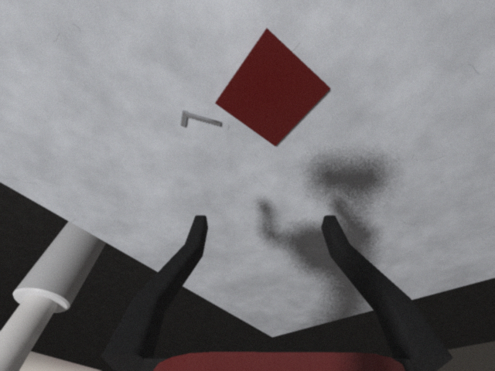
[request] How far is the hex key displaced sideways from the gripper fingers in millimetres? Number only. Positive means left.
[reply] 59
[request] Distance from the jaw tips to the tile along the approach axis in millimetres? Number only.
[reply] 105
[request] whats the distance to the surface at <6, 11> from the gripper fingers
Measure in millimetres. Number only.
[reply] 247
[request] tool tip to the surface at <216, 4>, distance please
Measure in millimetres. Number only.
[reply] 162
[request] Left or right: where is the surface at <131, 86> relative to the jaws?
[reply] left
